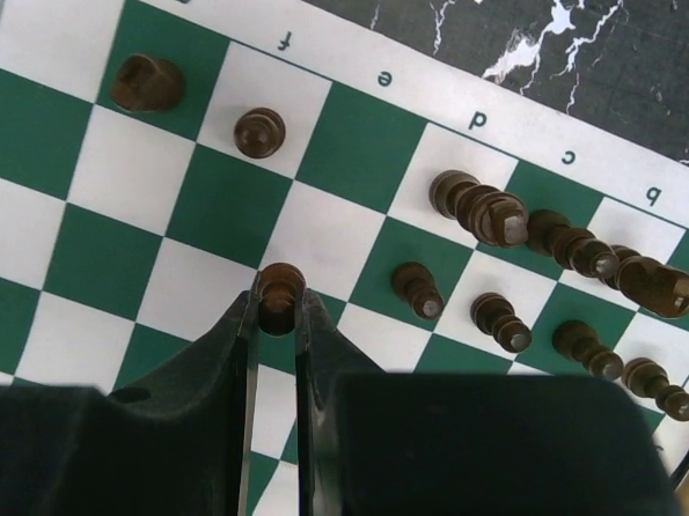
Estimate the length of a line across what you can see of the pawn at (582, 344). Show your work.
True size ≈ 2.7 cm
Endpoints: (557, 328), (622, 371)
Size in pixels = √((622 − 557)² + (371 − 328)²) = 78 px
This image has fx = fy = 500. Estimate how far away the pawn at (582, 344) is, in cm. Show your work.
Distance from the camera = focal length × true size / size in pixels = 500 × 2.7 / 78 = 17.3 cm
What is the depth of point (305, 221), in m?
0.186
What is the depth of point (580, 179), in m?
0.186
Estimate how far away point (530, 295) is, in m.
0.197
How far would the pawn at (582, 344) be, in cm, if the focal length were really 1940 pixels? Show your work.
Distance from the camera = focal length × true size / size in pixels = 1940 × 2.7 / 78 = 67.2 cm
